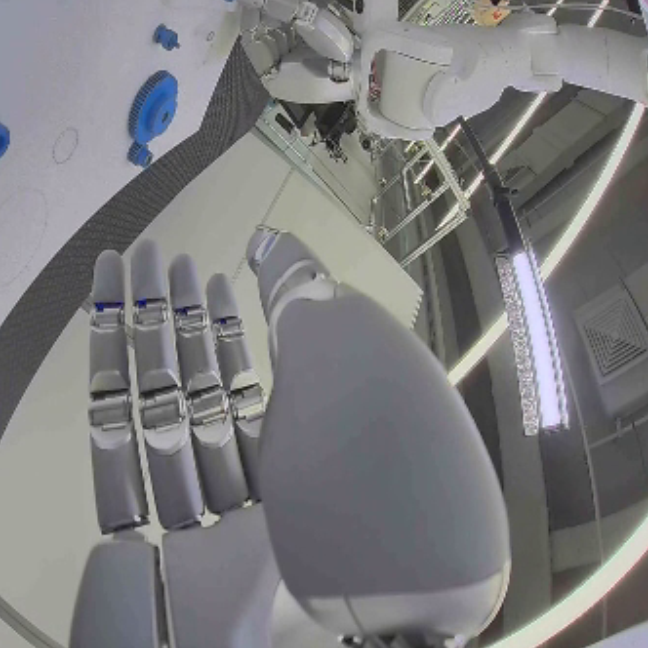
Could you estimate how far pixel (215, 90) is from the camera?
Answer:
12.3 in
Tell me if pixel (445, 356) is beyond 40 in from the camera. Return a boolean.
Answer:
True
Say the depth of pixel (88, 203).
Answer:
7.1 in
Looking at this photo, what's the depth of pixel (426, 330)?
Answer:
84.9 in
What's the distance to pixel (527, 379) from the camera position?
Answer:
20.6 in
